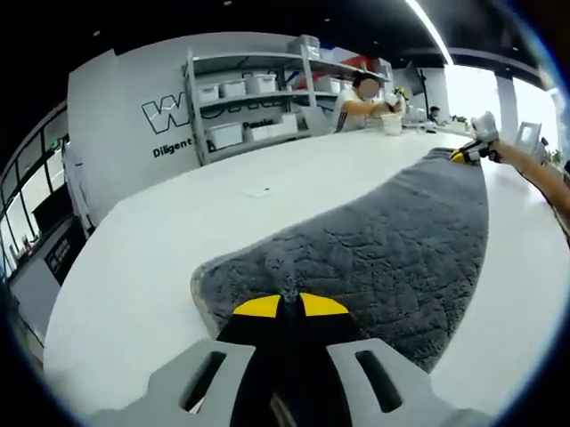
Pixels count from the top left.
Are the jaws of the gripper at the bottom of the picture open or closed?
They look closed or nearly closed, with the yellow tips close together.

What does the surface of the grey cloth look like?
Plush, with a ridged pattern

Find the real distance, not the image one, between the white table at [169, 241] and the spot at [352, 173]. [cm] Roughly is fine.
approx. 34cm

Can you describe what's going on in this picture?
A grey cloth lies on a long white table, with a yellow-tipped gripper at the near end and another gripper near the far end. In the background, people are at the table near metal shelves holding white bins. The wall behind has large lettering on it.

